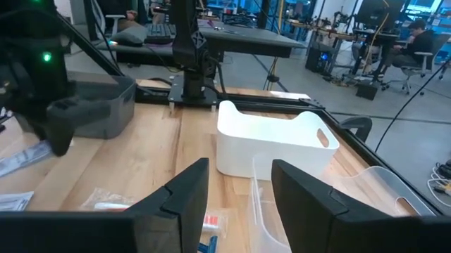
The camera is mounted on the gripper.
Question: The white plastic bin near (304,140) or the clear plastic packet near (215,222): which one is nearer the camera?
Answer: Looking at the white plastic bin near (304,140) and the clear plastic packet near (215,222), the camera sits closer to the clear plastic packet.

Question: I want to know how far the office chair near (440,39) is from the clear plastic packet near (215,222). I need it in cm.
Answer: A string stretched from the office chair near (440,39) to the clear plastic packet near (215,222) would measure 482.0 cm.

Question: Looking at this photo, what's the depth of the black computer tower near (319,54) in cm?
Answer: The depth of the black computer tower near (319,54) is 412.6 cm.

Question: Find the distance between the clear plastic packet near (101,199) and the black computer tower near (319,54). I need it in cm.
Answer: Measured in 3D, the distance from the clear plastic packet near (101,199) to the black computer tower near (319,54) is 449.4 cm.

